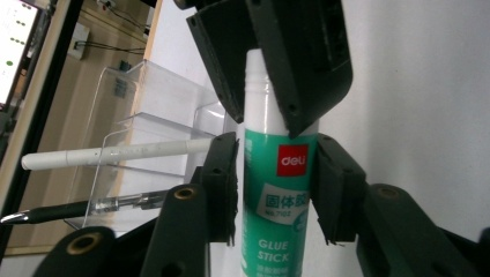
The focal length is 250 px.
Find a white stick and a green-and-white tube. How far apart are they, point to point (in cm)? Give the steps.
White stick: pixel (82, 157), depth ≈ 19.4 cm
Green-and-white tube: pixel (280, 155), depth ≈ 7.0 cm
Offset in the image plane ≈ 13.7 cm
Depth offset = 19.4 - 7.0 = 12.4 cm
Distance = √(offset in the image plane² + depth offset²) = √(13.7² + 12.4²) = 18.5 cm
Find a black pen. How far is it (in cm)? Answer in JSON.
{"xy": [148, 200], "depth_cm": 18.6}
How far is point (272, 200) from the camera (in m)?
0.074
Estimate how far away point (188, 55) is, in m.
0.338
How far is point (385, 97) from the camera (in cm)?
14.4
